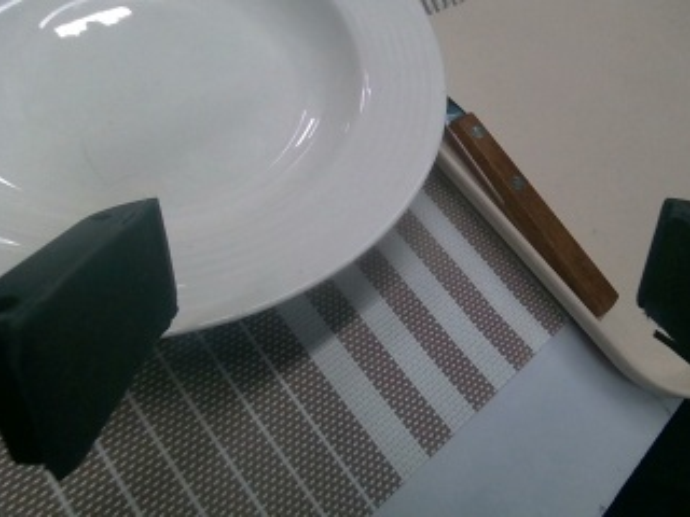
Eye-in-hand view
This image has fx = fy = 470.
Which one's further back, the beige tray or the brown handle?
beige tray
